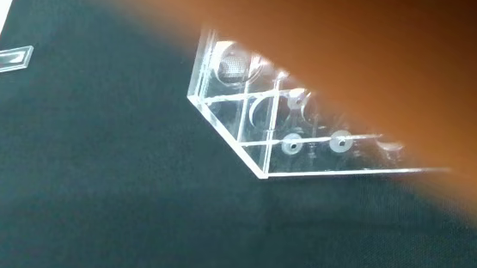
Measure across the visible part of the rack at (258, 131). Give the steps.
Actual size ≈ 4.7 cm
Edge pixels: (269, 178), (318, 100)
Size in pixels = sqrt((318 - 269)^2 + (178 - 100)^2) = 92 px
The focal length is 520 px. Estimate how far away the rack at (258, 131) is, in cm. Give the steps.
Distance = focal length * actual size / size in pixels = 520 * 4.7 / 92 = 26.6 cm
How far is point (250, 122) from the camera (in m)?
0.25
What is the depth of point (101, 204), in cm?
29.2
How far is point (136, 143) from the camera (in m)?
0.30
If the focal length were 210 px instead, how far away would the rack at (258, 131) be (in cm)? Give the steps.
Distance = focal length * actual size / size in pixels = 210 * 4.7 / 92 = 10.7 cm
